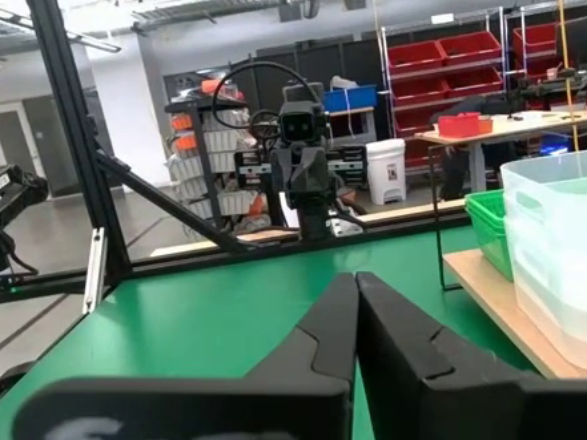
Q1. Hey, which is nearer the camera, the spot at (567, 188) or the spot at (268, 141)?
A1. the spot at (567, 188)

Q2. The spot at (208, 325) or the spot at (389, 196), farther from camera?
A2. the spot at (389, 196)

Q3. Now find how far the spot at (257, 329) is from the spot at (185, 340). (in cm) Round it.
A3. about 9 centimetres

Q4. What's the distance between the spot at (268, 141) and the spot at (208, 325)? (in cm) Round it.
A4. about 27 centimetres

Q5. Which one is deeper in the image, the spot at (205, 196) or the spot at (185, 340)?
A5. the spot at (205, 196)

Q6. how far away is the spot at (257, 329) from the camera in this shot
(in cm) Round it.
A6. about 53 centimetres

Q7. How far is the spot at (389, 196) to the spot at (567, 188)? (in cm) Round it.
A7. about 364 centimetres

